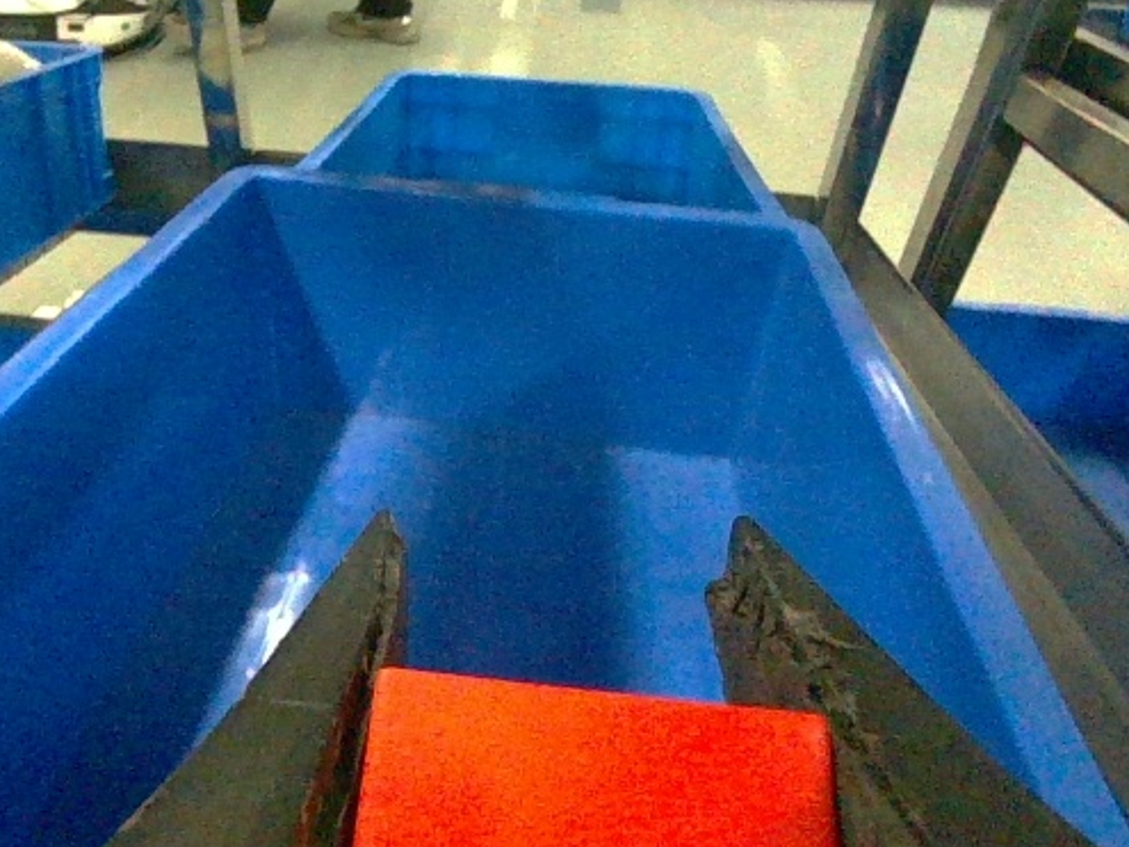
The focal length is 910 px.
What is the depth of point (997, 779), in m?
0.065
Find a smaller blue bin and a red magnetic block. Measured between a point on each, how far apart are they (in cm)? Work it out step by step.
Smaller blue bin: at (637, 144), depth ≈ 93.5 cm
Red magnetic block: at (486, 772), depth ≈ 6.5 cm
Offset across the image ≈ 28.0 cm
Depth offset = 93.5 - 6.5 = 87.0 cm
Distance = √(offset across the image² + depth offset²) = √(28.0² + 87.0²) = 91.4 cm
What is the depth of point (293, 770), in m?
0.063
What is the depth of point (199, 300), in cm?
48.7
